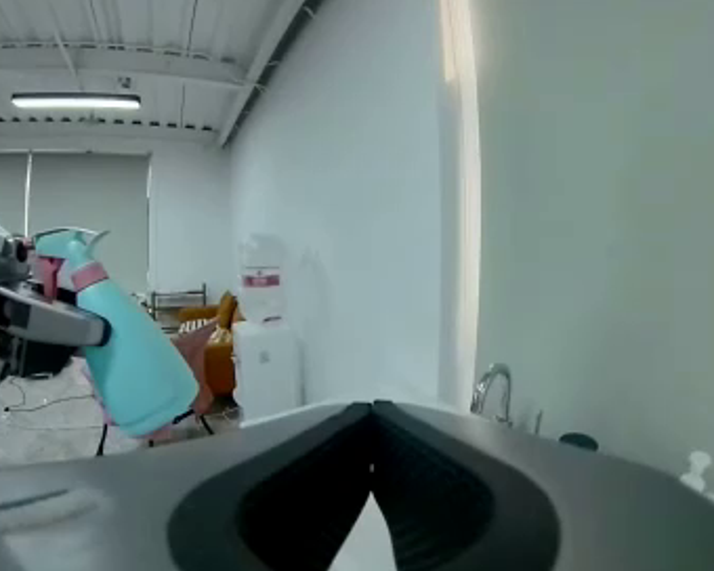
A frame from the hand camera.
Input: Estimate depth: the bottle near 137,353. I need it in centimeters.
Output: Approximately 21.9 centimeters.
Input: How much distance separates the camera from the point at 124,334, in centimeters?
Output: It's roughly 21.9 centimeters from the lens.
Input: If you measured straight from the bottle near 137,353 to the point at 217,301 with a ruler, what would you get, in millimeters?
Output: Just about 4486 millimeters.
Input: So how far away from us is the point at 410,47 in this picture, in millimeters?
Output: Its depth is about 871 millimeters.
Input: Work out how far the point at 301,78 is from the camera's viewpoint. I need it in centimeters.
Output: It's about 169.3 centimeters away.
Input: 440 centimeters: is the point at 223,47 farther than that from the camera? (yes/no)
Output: no
